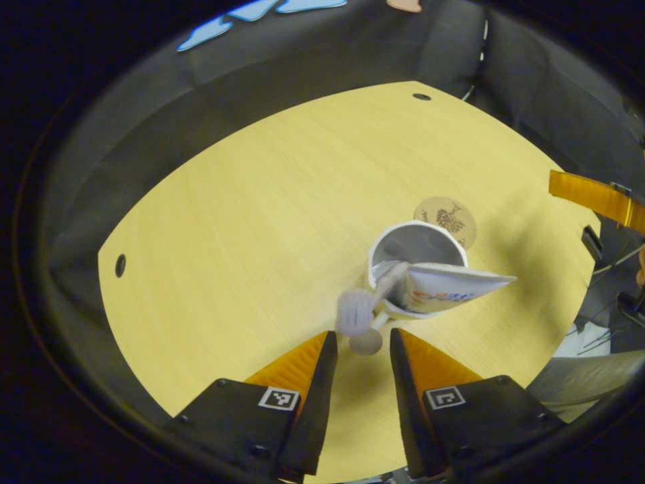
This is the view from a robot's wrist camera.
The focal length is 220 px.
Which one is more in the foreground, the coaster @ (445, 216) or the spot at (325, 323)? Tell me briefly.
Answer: The spot at (325, 323) is closer to the camera.
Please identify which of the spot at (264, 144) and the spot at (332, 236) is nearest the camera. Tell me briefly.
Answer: Should be the spot at (332, 236).
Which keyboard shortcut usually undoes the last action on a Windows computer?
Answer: Ctrl+Z
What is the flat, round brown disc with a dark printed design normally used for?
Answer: Resting drinks on
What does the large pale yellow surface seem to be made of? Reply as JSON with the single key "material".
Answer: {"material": "wood"}
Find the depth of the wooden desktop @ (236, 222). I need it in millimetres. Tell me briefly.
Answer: Around 257mm.
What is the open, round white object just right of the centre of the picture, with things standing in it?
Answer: A cup
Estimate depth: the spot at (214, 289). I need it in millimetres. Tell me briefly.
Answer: Depth: 224mm.
